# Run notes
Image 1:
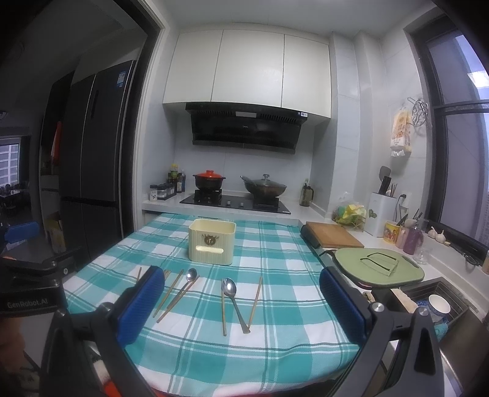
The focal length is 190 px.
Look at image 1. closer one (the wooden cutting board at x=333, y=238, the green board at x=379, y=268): The green board
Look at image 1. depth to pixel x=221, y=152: 1602 mm
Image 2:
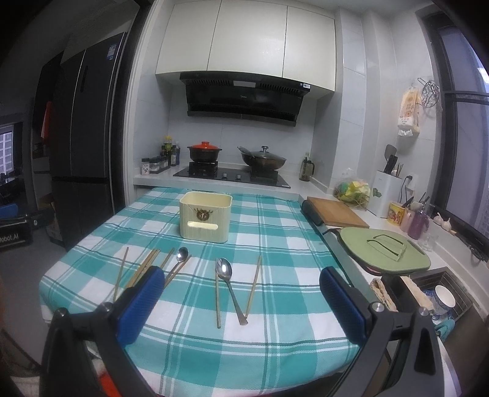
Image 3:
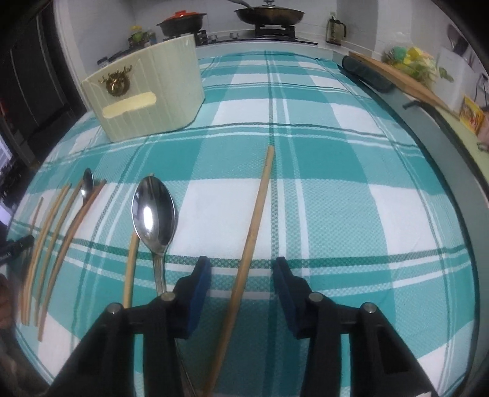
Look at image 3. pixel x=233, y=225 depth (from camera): 145 mm
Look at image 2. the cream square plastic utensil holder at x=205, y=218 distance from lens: 562 mm
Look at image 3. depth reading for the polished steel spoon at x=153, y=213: 135 mm
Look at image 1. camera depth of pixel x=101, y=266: 490 mm
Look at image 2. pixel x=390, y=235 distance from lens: 566 mm
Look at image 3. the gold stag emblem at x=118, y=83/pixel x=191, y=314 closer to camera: Pixel x=191, y=314
